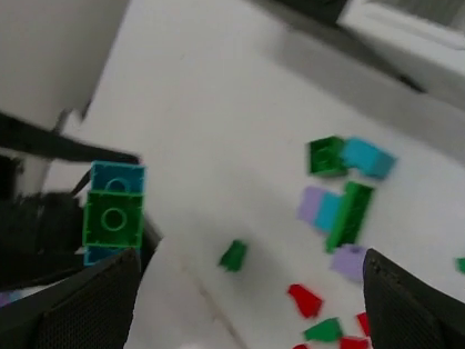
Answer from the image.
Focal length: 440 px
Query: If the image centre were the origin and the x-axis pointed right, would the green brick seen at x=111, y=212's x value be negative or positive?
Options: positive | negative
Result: negative
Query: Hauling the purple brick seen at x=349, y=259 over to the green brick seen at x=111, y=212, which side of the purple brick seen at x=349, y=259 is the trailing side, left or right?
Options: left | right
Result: right
